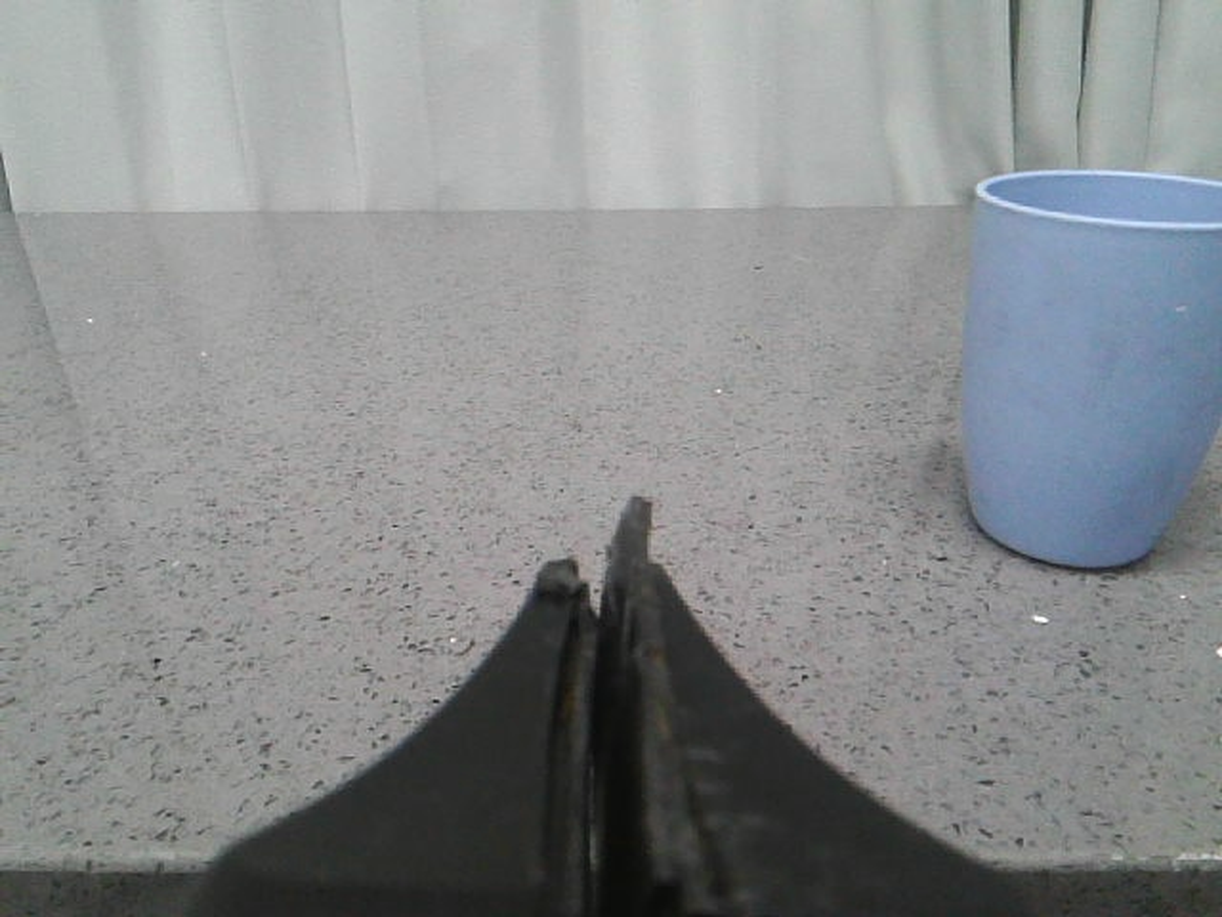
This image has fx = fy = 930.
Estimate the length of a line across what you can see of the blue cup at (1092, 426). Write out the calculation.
Real size ≈ 12.1 cm
Edge pixels: (1092, 170), (1092, 566)
Apparent size = 566 - 170 = 396 px
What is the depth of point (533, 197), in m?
0.766
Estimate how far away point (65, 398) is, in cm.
41.5
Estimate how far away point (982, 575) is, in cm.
27.8
